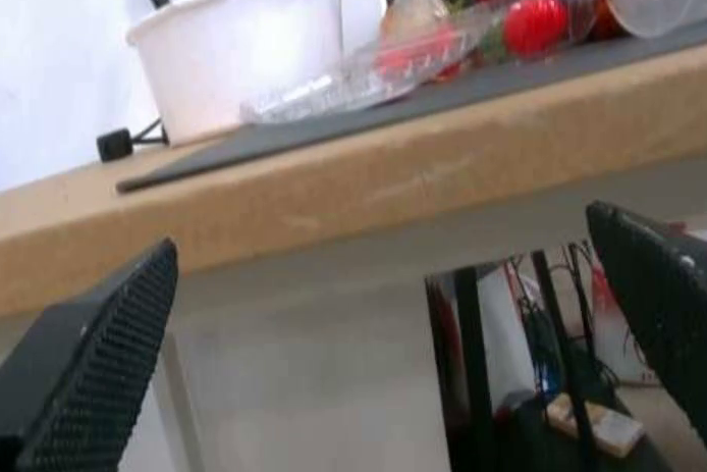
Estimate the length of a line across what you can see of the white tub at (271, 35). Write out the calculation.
True span ≈ 19.2 cm
Opposite edges: (151, 87), (340, 6)
Apparent span = √((340 − 151)² + (87 − 6)²) = 206 px
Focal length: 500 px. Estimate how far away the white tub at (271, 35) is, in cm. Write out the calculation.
Distance = focal length × true span ÷ apparent span = 500 × 19.2 ÷ 206 = 46.6 cm
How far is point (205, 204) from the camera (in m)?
0.169
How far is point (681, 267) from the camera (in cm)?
8.9
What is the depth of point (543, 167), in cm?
15.8
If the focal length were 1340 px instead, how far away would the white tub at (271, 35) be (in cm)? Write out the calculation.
Distance = focal length × true span ÷ apparent span = 1340 × 19.2 ÷ 206 = 124.9 cm
